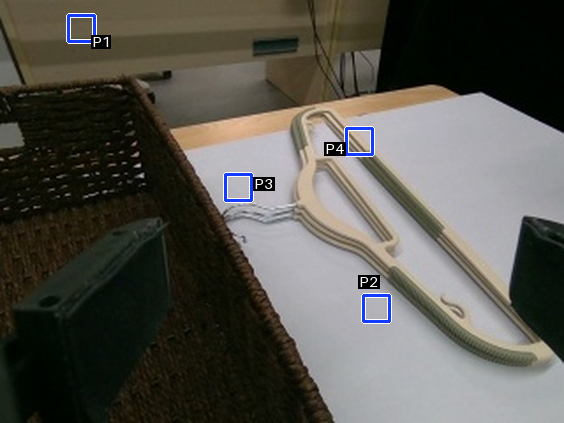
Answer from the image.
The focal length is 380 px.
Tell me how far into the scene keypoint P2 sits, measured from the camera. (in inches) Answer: 12.0 inches
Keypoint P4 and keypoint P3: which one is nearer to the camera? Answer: Keypoint P3
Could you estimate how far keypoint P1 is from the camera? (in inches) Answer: 49.0 inches
